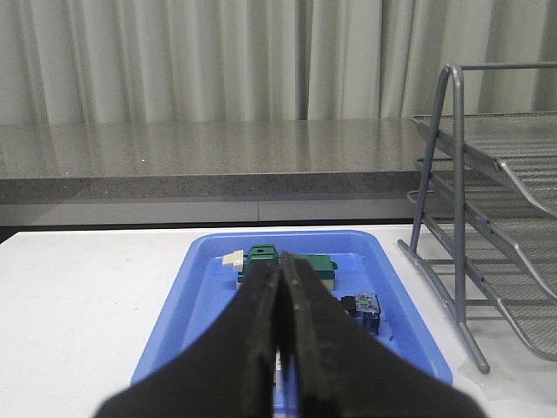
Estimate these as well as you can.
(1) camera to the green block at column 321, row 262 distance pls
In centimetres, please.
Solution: about 53.7 centimetres
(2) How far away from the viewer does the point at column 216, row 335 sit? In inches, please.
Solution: about 3.1 inches
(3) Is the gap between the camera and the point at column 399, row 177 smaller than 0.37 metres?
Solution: no
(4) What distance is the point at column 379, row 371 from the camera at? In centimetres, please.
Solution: about 6.7 centimetres
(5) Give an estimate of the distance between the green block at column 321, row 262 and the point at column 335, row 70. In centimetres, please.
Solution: about 80.1 centimetres
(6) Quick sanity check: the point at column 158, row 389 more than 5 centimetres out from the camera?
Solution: yes
